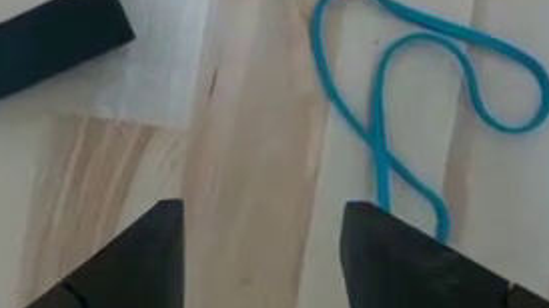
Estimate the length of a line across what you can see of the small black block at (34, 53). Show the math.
Physical span ≈ 1.9 cm
Endpoints: (18, 15), (45, 80)
Apparent span = √((45 − 18)² + (80 − 15)²) = 70 px
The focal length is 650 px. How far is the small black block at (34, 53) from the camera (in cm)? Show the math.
Distance = focal length × physical span ÷ apparent span = 650 × 1.9 ÷ 70 = 17.6 cm
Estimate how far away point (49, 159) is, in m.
0.196
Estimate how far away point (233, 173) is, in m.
0.205
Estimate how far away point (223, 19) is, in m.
0.202
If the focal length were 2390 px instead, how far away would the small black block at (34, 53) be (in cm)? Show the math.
Distance = focal length × physical span ÷ apparent span = 2390 × 1.9 ÷ 70 = 64.9 cm
